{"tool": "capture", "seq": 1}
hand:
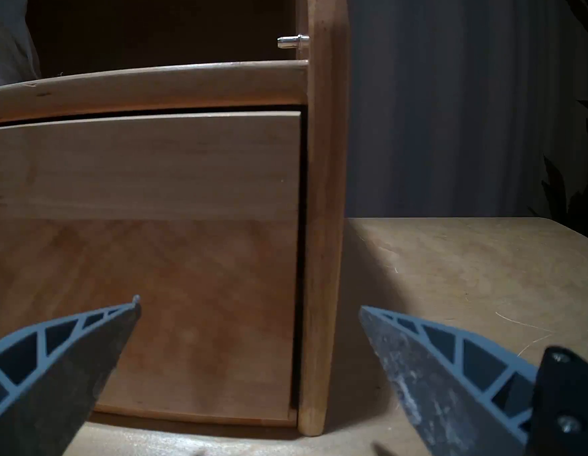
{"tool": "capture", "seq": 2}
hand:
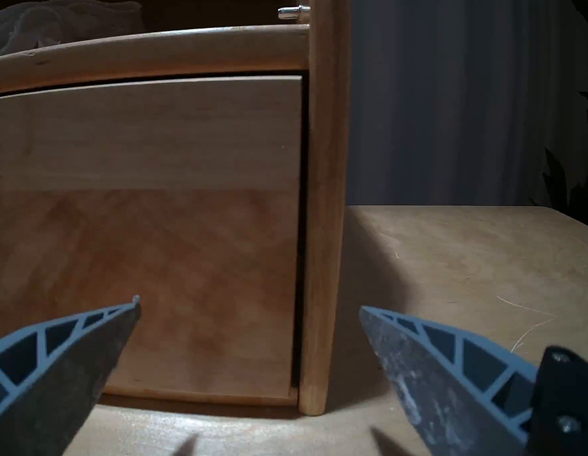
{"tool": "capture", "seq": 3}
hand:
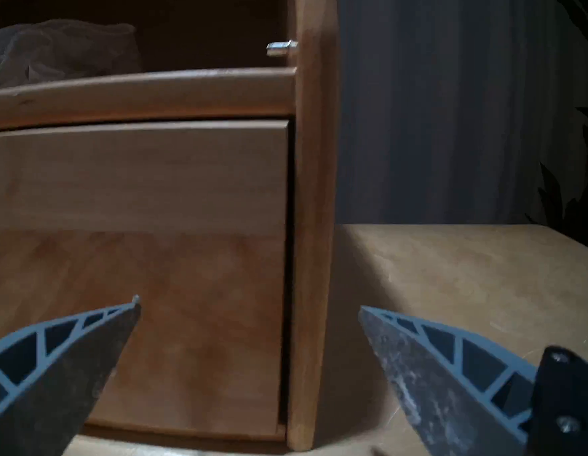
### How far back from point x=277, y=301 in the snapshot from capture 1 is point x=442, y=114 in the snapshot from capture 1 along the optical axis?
32.2 inches

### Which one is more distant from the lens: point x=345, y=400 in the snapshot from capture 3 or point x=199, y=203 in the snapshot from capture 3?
Point x=345, y=400 in the snapshot from capture 3

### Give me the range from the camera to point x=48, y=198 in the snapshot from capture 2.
4.4 inches

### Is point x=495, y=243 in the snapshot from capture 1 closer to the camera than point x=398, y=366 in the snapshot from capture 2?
No

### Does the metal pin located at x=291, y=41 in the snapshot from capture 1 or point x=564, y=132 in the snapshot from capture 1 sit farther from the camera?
Point x=564, y=132 in the snapshot from capture 1

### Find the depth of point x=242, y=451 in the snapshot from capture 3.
6.3 inches

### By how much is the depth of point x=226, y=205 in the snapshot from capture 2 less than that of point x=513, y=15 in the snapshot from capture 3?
30.5 inches

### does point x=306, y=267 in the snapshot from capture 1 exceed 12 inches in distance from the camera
No

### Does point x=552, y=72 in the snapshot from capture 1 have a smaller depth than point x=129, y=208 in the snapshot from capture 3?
No

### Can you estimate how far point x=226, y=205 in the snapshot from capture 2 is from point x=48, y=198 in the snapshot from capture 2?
2.8 inches

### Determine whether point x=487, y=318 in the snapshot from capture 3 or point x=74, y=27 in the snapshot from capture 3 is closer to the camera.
Point x=74, y=27 in the snapshot from capture 3

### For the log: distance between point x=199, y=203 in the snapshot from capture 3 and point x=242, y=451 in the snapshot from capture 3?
5.3 inches

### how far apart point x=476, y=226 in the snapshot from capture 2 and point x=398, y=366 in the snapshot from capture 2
15.8 inches

